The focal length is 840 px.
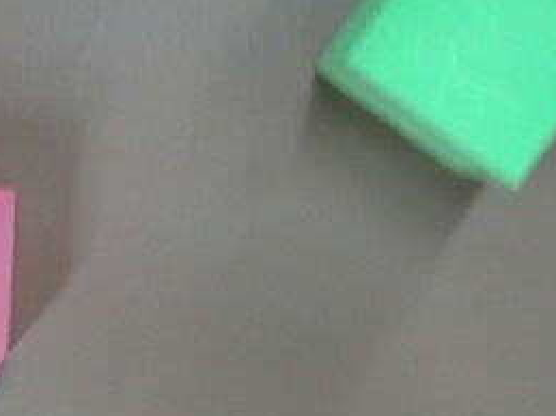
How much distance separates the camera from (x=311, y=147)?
0.956ft

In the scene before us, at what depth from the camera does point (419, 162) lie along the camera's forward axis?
29.6 cm

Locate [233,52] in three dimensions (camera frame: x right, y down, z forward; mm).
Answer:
(-15, -52, 285)

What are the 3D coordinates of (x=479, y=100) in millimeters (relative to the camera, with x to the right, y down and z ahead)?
(55, -29, 235)

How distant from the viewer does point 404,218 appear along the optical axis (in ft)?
0.976

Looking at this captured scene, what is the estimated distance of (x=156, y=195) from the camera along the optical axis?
28.9 centimetres

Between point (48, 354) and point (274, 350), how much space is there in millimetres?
81

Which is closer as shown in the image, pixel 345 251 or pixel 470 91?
pixel 470 91

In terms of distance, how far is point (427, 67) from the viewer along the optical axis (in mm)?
232

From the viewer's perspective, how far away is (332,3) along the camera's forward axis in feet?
0.940

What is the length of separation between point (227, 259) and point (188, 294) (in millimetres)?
18

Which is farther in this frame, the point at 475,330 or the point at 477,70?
the point at 475,330

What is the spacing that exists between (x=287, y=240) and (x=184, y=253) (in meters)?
0.037

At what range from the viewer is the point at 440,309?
0.303 metres

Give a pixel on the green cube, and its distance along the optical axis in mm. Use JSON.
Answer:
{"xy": [485, 26], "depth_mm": 232}

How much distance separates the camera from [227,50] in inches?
11.22

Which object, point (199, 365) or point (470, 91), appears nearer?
point (470, 91)

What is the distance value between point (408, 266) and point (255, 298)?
0.183ft
